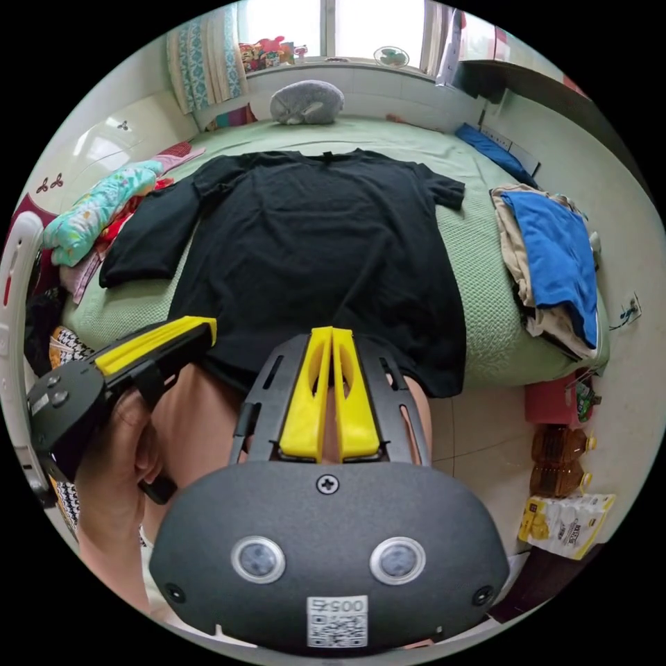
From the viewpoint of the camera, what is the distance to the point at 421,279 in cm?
22.5

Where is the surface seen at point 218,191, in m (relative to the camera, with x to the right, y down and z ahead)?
(-0.242, -0.300, 0.291)

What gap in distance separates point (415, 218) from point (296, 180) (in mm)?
257

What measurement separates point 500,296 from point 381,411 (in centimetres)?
28.4

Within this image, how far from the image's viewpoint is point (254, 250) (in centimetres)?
25.2

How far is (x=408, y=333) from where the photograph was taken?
21.6 centimetres

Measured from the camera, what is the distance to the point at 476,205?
0.30m

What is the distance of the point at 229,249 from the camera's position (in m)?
0.26

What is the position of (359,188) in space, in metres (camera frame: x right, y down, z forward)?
(0.047, -0.282, 0.305)

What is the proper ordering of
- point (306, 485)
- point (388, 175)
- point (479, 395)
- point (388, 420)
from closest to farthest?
point (306, 485), point (388, 420), point (388, 175), point (479, 395)

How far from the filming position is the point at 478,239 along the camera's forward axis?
0.850ft

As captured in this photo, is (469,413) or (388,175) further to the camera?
(469,413)

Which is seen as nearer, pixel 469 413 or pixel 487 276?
pixel 487 276

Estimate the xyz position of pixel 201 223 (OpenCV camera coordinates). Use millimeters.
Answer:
(-259, -221, 285)

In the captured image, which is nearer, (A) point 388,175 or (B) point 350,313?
(B) point 350,313

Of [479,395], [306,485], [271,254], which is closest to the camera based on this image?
[306,485]

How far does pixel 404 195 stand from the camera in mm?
291

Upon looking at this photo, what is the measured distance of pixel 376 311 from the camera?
0.22 m

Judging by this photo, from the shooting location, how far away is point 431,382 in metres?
0.22

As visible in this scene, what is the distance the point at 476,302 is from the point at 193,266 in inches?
16.92

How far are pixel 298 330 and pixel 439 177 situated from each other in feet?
1.57

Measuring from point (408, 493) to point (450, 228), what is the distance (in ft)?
1.19

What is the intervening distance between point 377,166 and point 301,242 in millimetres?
327
